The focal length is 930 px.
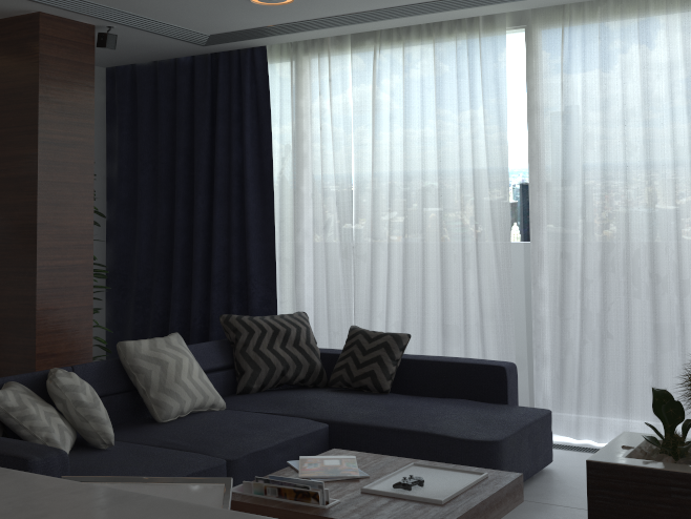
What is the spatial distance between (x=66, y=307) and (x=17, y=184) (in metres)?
0.80

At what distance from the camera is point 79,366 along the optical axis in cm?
443

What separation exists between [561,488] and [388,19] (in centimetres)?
290

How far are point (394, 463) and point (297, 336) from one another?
1976 mm

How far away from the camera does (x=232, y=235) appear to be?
6678 millimetres

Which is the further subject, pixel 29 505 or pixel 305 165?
pixel 305 165

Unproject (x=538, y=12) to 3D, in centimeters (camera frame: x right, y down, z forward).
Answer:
(117, -150, 554)

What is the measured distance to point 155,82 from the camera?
23.1 feet

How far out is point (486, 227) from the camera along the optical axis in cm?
583

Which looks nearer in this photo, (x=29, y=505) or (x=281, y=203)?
(x=29, y=505)

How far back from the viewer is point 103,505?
5.36 ft

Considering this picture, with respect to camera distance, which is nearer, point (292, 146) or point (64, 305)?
point (64, 305)

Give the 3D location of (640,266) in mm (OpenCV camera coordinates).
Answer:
(1667, 33, 5344)

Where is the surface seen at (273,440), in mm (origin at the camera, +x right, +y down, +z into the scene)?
(-324, 805, 4248)

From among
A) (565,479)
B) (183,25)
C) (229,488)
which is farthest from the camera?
(183,25)

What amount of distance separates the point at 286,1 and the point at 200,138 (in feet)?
5.98

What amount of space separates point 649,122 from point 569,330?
1.28 metres

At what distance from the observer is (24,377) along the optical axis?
4.14 m

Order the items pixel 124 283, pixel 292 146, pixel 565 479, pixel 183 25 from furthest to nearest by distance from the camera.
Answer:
pixel 124 283 > pixel 292 146 > pixel 183 25 > pixel 565 479

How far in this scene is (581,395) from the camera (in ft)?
18.0

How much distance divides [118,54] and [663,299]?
4.11 meters

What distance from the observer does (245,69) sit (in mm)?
6571

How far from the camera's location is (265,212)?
6.57m
